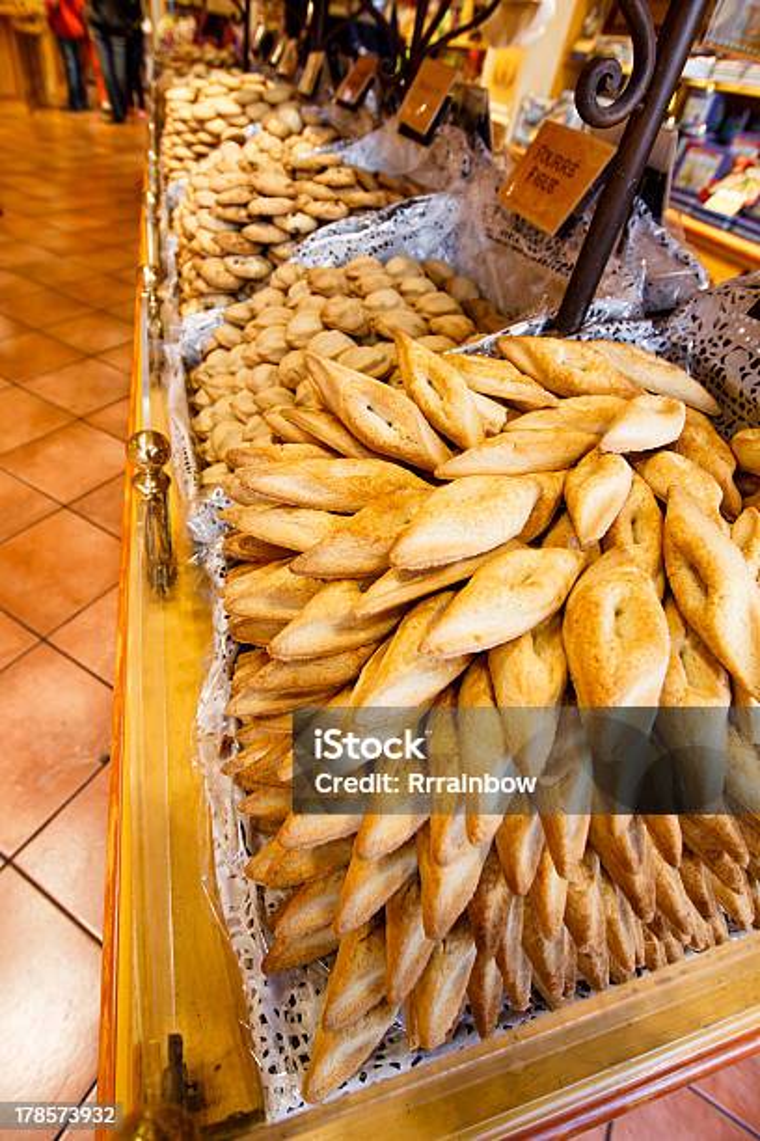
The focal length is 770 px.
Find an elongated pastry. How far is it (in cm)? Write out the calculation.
Pixel: (695, 713)
Endpoints: (671, 599), (705, 808)
Span in the image = sqrt((705 - 671)**2 + (808 - 599)**2) = 212 px
Real span ~ 9.2 cm
Depth = focal length * real span / span in the image = 770 * 9.2 / 212 = 33.4 cm
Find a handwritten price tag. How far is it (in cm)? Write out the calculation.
Pixel: (556, 176)
Endpoints: (520, 215), (591, 135)
Span in the image = sqrt((591 - 520)**2 + (215 - 135)**2) = 107 px
Real span ~ 9.5 cm
Depth = focal length * real span / span in the image = 770 * 9.5 / 107 = 68.4 cm
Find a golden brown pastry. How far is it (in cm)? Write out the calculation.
Pixel: (503, 601)
Endpoints: (423, 649), (580, 554)
Span in the image = sqrt((580 - 423)**2 + (649 - 554)**2) = 184 px
Real span ~ 8.3 cm
Depth = focal length * real span / span in the image = 770 * 8.3 / 184 = 34.7 cm
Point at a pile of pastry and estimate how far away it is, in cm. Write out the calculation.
Pixel: (328, 330)
Endpoints: (194, 409), (474, 282)
Span in the image = sqrt((474 - 194)**2 + (409 - 282)**2) = 307 px
Real span ~ 31.8 cm
Depth = focal length * real span / span in the image = 770 * 31.8 / 307 = 79.8 cm
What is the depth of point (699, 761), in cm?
32.9
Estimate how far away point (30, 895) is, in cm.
77.6
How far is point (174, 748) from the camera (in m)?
0.558
